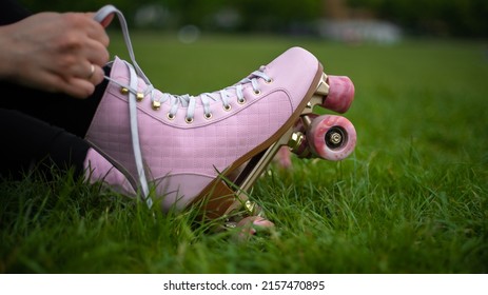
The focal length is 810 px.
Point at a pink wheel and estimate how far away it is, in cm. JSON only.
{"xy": [331, 137], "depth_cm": 99.0}
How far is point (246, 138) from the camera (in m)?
0.969
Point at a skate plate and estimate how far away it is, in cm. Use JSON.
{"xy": [294, 141], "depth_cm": 99.2}
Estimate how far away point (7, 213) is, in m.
0.884
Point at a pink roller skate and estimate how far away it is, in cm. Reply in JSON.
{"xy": [215, 131], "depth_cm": 96.4}
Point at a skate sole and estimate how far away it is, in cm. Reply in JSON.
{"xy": [255, 161], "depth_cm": 100.5}
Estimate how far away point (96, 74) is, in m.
0.869
